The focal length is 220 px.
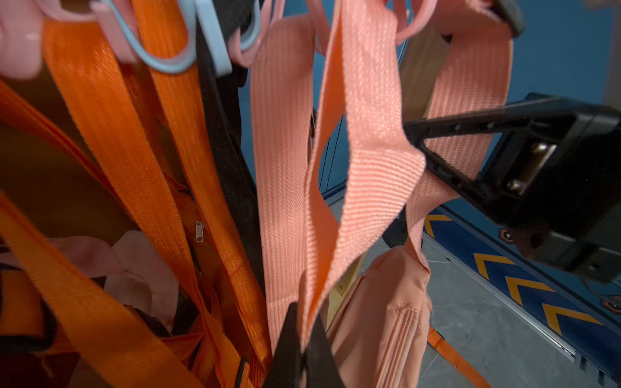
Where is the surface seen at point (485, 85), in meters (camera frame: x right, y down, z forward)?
(0.104, -0.057, 0.124)

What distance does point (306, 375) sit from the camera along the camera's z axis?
0.201 feet

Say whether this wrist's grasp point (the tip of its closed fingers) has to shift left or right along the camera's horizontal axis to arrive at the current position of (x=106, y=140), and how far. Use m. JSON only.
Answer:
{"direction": "left", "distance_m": 0.090}

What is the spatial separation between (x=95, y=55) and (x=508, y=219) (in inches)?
8.77

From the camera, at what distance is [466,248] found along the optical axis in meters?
0.647

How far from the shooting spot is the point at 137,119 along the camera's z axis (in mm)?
102

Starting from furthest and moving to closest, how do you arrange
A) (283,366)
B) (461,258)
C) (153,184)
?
(461,258) → (153,184) → (283,366)

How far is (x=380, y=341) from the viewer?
0.759ft

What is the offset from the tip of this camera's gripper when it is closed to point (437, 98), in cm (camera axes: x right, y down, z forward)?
(8.4, -10.5, 4.3)

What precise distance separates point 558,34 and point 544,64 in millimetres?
46

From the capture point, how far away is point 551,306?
533 mm

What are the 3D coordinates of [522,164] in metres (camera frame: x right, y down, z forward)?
(0.124, -0.014, 0.123)

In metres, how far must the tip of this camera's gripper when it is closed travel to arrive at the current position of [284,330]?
0.021

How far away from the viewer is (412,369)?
0.715 ft

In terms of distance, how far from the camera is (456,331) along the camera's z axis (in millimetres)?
478

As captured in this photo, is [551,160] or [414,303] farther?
[414,303]

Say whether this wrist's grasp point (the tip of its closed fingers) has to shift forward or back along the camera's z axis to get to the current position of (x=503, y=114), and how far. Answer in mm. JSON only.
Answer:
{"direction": "forward", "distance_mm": 23}

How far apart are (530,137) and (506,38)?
0.050m

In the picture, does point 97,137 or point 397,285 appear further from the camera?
point 397,285

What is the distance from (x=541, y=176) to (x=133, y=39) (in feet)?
0.673

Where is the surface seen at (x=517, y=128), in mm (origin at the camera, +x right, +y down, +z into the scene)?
(116, -32, 117)

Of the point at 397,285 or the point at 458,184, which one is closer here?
the point at 458,184

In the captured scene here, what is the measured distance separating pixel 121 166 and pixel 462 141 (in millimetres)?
193

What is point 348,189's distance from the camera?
70mm

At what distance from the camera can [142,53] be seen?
0.296 feet

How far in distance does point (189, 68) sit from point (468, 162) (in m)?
0.169

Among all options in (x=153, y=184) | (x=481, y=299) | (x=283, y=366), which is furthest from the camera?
(x=481, y=299)
